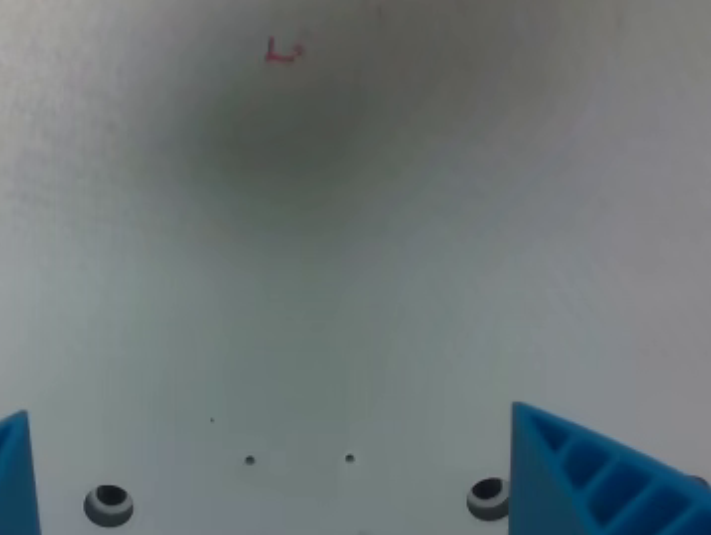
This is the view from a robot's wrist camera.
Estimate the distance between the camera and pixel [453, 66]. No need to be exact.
19 in.
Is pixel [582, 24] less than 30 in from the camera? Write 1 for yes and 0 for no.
1
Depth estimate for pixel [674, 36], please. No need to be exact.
19 in.
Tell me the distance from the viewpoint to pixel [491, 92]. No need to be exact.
19 in.
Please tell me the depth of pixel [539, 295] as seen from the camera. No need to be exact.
21 in.
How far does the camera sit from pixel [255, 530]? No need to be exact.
22 in.
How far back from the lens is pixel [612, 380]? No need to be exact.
22 in.
